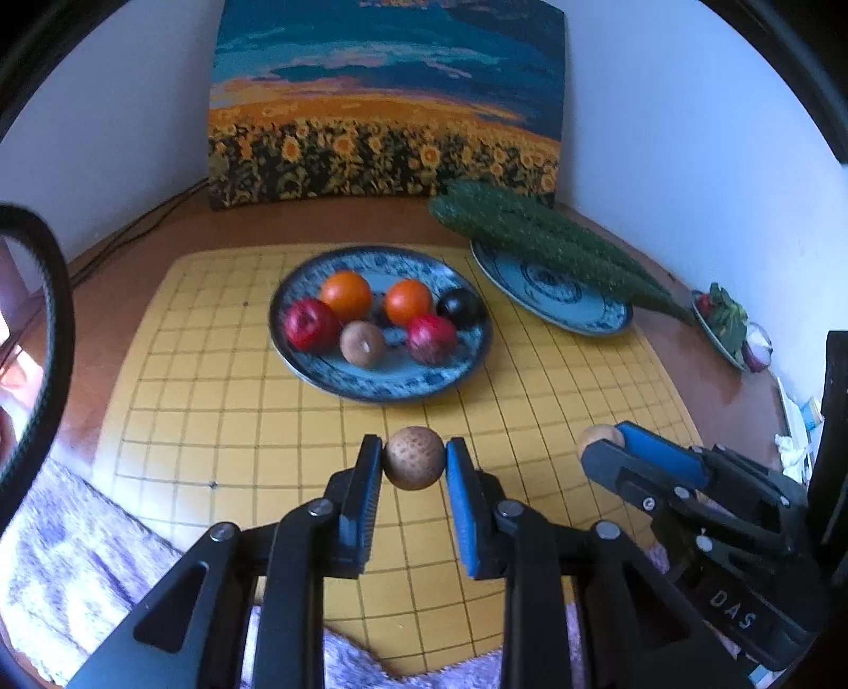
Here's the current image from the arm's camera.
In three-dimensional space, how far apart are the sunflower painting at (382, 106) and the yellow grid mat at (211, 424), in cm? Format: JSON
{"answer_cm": 37.8}
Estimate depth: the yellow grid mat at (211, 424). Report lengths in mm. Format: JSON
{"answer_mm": 155}
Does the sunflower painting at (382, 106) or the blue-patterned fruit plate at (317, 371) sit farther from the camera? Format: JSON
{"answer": "sunflower painting"}
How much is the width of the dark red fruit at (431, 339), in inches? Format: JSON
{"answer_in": 1.2}
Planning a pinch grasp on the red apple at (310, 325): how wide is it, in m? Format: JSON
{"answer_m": 0.030}
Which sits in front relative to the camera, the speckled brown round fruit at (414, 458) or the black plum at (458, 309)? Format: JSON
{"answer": "speckled brown round fruit"}
